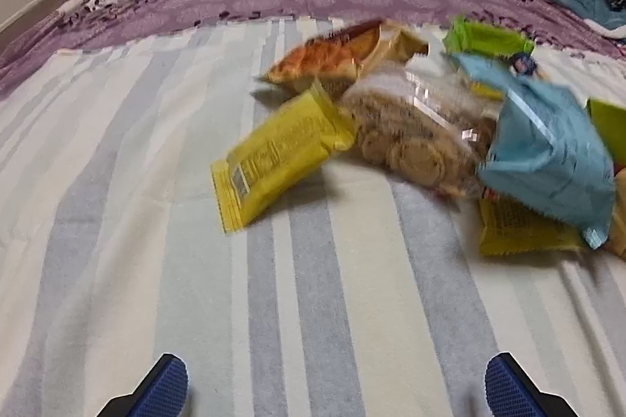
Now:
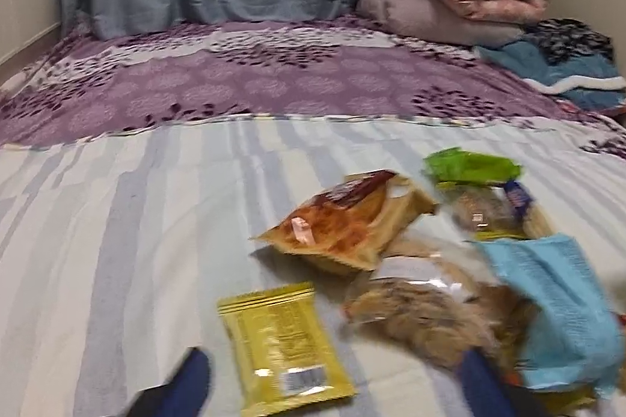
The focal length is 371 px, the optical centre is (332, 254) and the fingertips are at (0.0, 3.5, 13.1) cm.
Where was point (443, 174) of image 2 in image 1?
[453, 47]
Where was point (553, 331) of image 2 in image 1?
[520, 117]
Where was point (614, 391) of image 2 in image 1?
[608, 240]
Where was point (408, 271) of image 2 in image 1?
[376, 79]
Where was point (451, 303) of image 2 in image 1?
[419, 110]
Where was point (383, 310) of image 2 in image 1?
[356, 127]
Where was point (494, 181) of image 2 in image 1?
[504, 54]
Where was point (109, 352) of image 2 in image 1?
[107, 158]
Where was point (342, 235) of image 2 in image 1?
[326, 60]
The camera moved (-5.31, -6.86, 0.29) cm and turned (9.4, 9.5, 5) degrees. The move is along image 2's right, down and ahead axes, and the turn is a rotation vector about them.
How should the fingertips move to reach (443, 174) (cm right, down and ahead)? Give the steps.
In image 1: (453, 47)
Lens distortion: too large to triangulate
Estimated depth: about 30.2 cm
Right of the camera: about 9.5 cm
Down from the camera: about -6.9 cm
Offset = (right, down, depth) - fingertips = (9.5, -6.9, 30.2) - (0.0, 3.5, 13.1) = (9.5, -10.4, 17.1) cm
Would closing now pinch that exact spot? no
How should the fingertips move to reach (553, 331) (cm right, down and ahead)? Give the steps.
In image 1: (520, 117)
Lens distortion: too large to triangulate
Estimated depth: about 14.0 cm
Right of the camera: about 9.7 cm
Down from the camera: about 3.4 cm
Offset = (right, down, depth) - fingertips = (9.7, 3.4, 14.0) - (0.0, 3.5, 13.1) = (9.7, -0.1, 0.9) cm
Would closing now pinch that exact spot? no
